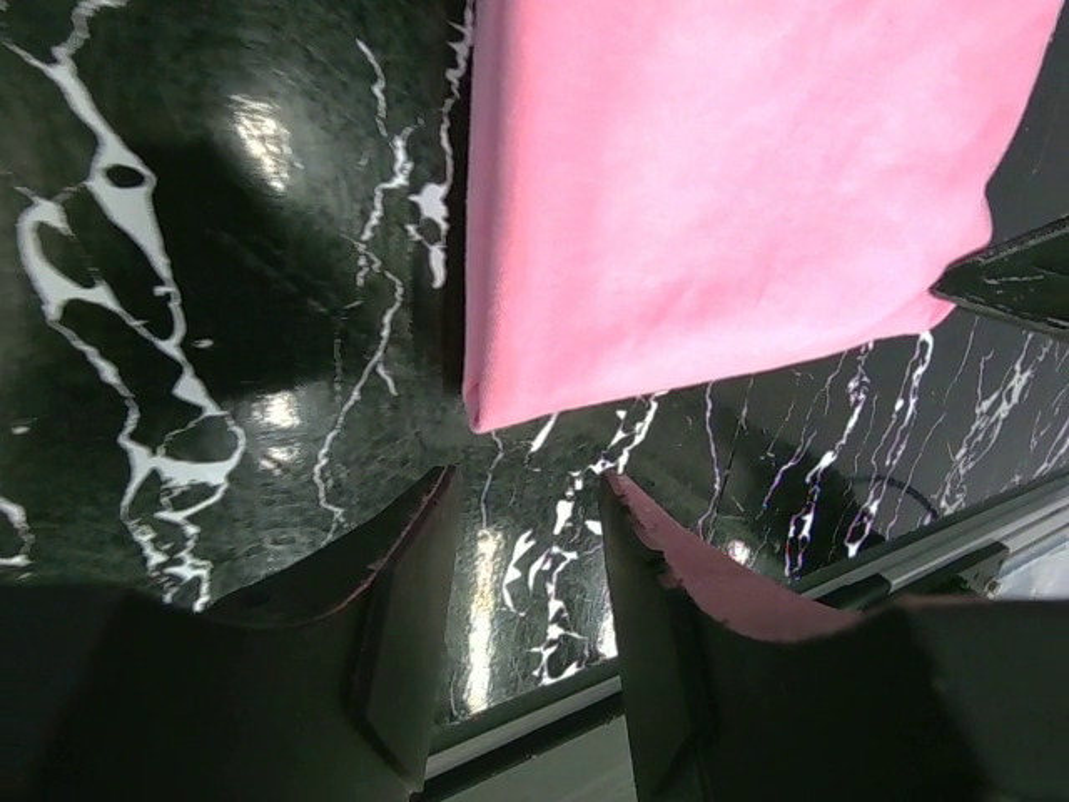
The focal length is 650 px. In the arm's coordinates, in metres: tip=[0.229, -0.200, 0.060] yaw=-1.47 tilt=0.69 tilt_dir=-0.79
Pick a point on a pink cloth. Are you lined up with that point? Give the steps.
Pink cloth: pixel (722, 187)
Spot straight below the gripper: (433, 405)
Error right in the image ≈ 0.087 m
Error up in the image ≈ 0.058 m
Image right, in the arm's axes = (cos(yaw), sin(yaw)) = (cos(-1.47), sin(-1.47)) = (0.101, -0.995)
Image up, in the arm's axes = (-sin(yaw), cos(yaw)) = (0.995, 0.101)
Move = error right * image right + error up * image up = 0.087 * (0.101, -0.995) + 0.058 * (0.995, 0.101) = (0.066, -0.081) m
Target = tip + move = (0.229, -0.200) + (0.066, -0.081) = (0.295, -0.281) m
Distance to move = sqrt(0.066^2 + (-0.081)^2) = 0.104 m
Lined up (within 0.02 m)? 0.104 >= 0.02, so no
